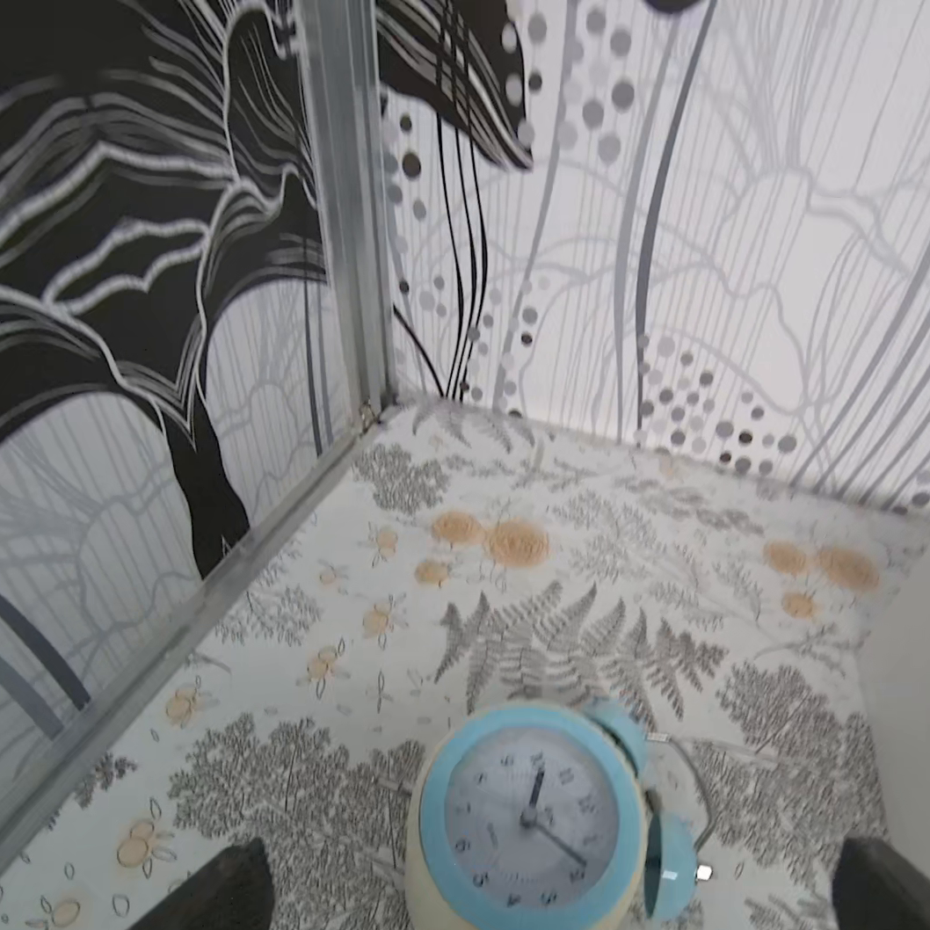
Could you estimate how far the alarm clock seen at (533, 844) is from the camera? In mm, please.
199 millimeters
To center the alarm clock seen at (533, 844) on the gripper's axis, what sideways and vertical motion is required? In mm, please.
left: 3 millimeters, then down: 89 millimeters
